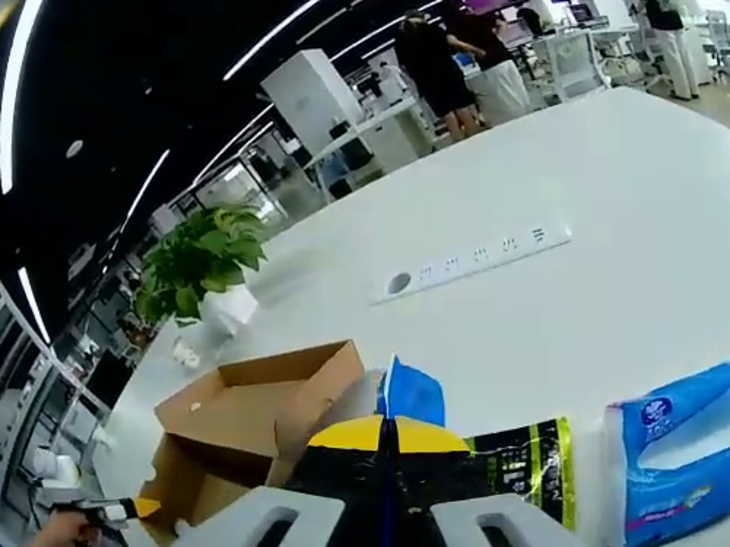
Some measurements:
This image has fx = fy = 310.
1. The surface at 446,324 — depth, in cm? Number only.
35.4
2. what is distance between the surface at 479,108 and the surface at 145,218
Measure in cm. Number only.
646.7
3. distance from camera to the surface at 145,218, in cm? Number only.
531.5
